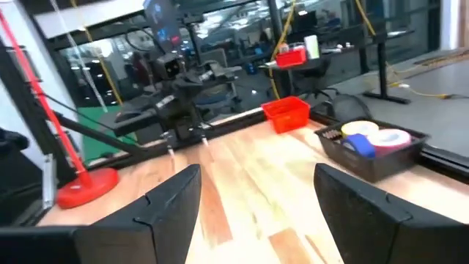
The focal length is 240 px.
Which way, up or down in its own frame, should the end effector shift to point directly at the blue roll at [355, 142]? down
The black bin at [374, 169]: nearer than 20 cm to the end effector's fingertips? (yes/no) no
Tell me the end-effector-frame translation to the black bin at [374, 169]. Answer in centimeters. right 19.0, down 11.9, forward 21.3
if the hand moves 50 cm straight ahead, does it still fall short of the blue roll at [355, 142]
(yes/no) no
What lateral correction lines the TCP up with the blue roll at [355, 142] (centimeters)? right 17.8
